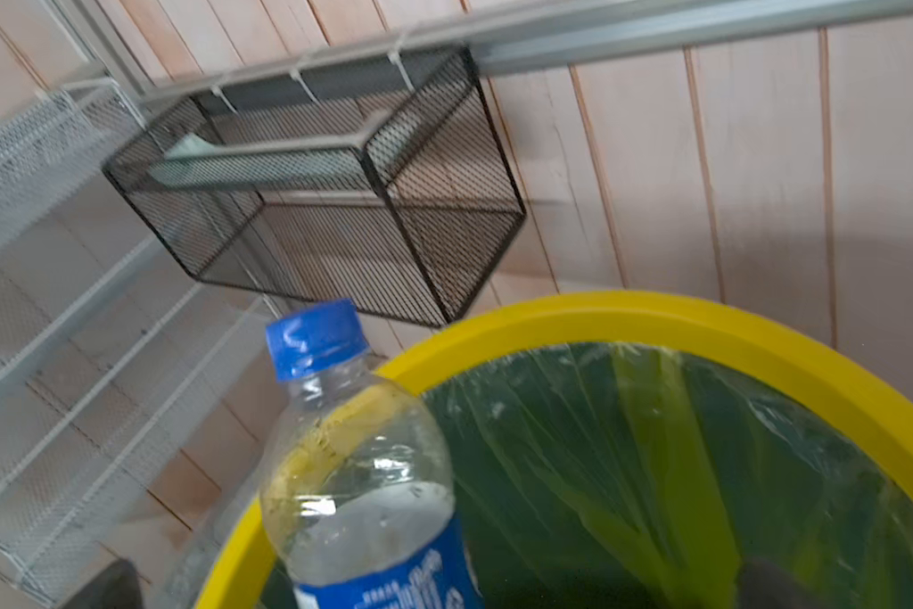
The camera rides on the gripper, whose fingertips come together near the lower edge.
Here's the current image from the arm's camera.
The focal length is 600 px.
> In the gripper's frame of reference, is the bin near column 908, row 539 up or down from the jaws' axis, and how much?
0.064m down
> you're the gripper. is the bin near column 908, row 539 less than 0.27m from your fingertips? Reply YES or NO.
YES
